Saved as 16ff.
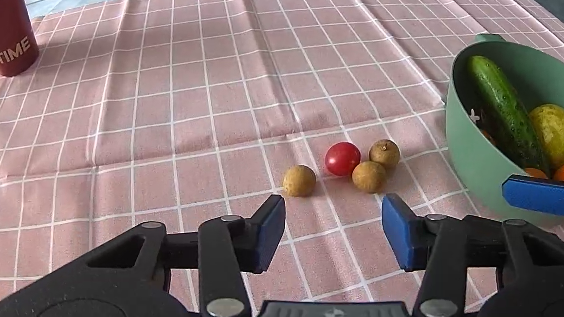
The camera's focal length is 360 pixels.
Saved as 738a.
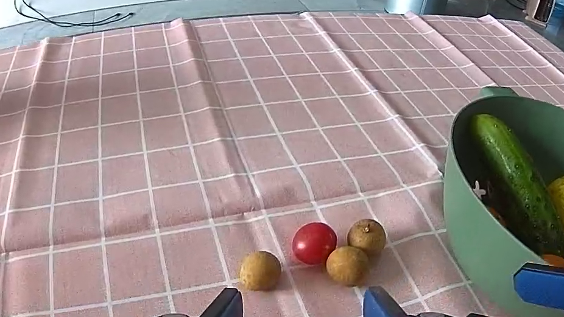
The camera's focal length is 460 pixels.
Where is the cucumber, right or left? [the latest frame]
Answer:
right
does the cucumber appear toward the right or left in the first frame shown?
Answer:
right
